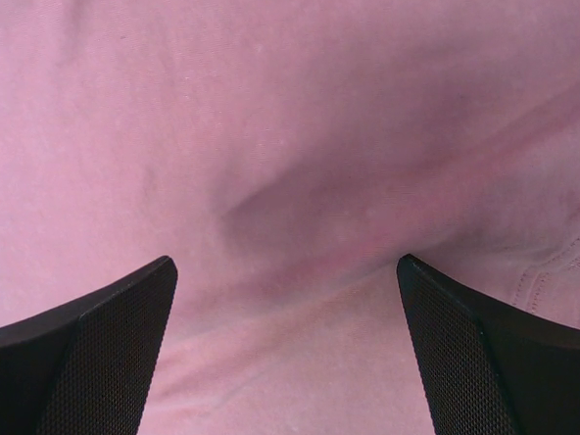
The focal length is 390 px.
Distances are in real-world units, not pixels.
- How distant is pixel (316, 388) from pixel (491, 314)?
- approx 12.4 cm
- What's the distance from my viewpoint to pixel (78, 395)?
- Pixel (78, 395) sits about 8.7 cm away.
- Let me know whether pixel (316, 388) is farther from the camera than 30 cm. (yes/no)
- No.
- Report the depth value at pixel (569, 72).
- The depth is 11.5 cm.
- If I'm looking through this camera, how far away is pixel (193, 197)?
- Its depth is about 17.3 cm.
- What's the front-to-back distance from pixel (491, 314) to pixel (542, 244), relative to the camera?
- Around 4.8 cm, I think.
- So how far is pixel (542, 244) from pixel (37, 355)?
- About 15.2 cm.
